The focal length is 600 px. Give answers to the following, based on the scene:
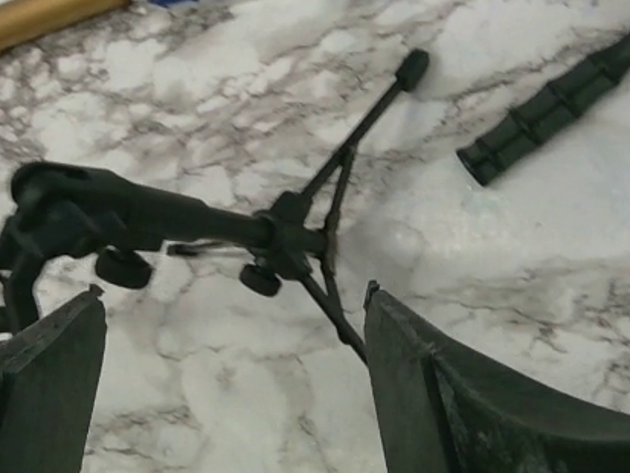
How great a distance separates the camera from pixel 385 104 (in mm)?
316

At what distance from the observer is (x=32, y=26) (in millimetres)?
467

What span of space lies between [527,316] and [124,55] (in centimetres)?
33.5

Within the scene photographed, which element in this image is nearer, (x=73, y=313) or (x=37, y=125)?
(x=73, y=313)

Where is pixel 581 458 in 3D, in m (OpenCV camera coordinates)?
(0.022, 0.018, 0.052)

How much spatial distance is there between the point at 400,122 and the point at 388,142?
1.2 cm

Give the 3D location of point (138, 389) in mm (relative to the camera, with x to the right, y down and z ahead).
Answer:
(-121, 105, 401)

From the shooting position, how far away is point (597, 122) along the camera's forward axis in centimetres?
28.2

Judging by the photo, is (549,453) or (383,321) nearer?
(549,453)

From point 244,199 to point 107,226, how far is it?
0.195 meters

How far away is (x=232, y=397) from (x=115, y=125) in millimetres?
220

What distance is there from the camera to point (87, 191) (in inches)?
7.02

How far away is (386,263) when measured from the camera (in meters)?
0.324

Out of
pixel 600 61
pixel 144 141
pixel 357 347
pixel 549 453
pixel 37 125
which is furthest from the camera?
pixel 37 125

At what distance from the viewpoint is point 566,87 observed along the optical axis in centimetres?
27.8

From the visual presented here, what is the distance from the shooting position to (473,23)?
0.314 m

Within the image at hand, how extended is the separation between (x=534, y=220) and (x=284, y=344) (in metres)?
0.151

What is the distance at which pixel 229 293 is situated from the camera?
37.2 cm

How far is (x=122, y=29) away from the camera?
0.444 metres

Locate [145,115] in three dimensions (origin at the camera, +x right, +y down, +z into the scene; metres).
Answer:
(-0.123, -0.088, 0.423)

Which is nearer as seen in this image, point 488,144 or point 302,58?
point 488,144

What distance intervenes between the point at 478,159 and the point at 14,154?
397 millimetres

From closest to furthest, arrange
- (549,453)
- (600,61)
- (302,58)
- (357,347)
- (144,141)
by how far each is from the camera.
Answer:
(549,453), (600,61), (357,347), (302,58), (144,141)
